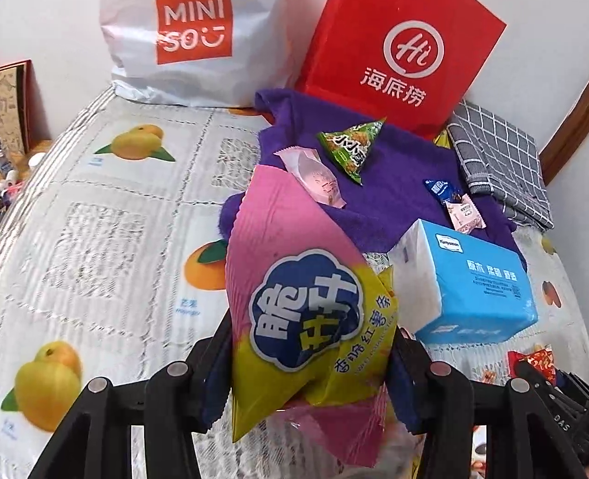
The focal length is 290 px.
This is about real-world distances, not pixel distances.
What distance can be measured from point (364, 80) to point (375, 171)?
128 mm

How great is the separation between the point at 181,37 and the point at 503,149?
0.596 m

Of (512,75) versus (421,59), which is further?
(512,75)

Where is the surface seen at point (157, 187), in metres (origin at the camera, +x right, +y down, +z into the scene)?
(-0.121, -0.046, 0.228)

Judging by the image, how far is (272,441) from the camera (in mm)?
140

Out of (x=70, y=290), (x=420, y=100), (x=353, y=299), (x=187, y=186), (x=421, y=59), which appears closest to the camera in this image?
(x=353, y=299)

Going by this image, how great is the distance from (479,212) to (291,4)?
433mm

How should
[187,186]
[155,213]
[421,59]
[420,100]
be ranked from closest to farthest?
[155,213] → [187,186] → [421,59] → [420,100]

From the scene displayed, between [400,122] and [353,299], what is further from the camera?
[400,122]

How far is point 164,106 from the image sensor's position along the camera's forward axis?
0.307 m

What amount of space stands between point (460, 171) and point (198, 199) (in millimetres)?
381

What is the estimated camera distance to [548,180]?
54.7cm

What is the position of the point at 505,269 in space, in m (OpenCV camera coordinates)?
(0.199, 0.028, 0.215)

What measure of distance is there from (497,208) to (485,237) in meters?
0.052

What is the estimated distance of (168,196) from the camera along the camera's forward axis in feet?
0.743

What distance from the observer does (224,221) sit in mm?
210

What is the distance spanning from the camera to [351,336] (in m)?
0.078

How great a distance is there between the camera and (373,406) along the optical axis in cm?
9.0

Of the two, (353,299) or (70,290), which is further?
(70,290)

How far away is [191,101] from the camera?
1.041ft

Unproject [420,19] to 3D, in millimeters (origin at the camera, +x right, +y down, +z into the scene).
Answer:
(150, -271, 245)

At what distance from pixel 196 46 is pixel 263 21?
0.256 ft

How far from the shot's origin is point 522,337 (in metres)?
0.251
